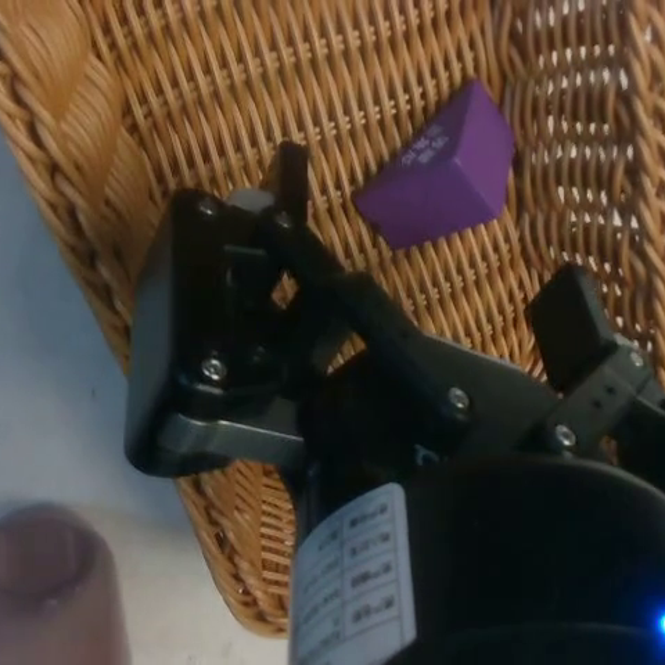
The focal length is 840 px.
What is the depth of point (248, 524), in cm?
29.7
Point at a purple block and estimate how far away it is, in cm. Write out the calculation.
Location: (444, 186)
Edges: (388, 242), (507, 125)
Size in the image = √((507 - 388)² + (242 - 125)²) = 167 px
Physical size ≈ 5.9 cm
Depth = focal length × physical size / size in the image = 840 × 5.9 / 167 = 29.7 cm
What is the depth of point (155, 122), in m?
0.27
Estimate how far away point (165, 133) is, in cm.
27.3
